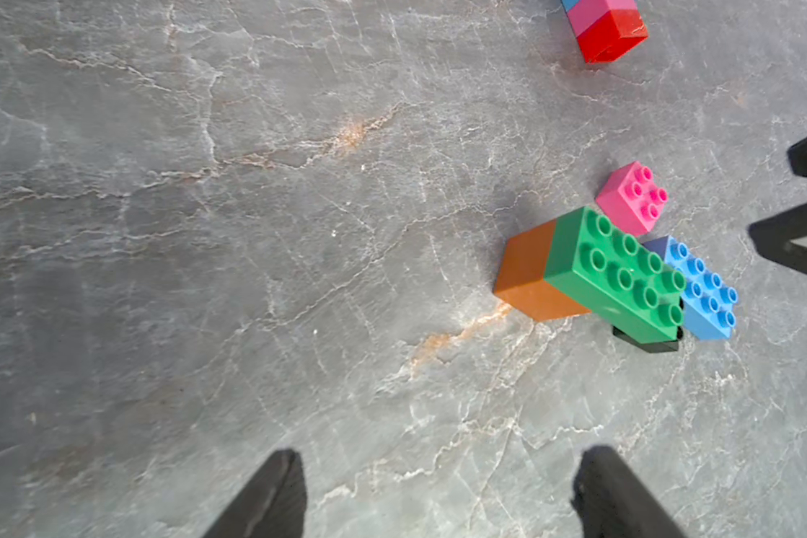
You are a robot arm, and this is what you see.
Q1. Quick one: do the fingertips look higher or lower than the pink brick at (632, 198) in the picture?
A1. lower

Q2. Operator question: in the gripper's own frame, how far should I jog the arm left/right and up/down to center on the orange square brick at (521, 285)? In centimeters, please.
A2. right: 4.2, down: 5.0

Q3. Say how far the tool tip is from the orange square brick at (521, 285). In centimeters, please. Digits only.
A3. 14.3

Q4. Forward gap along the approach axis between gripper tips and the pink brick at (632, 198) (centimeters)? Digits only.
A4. 19.9

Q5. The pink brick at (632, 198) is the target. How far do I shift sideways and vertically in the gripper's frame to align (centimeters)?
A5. right: 11.9, down: 4.3

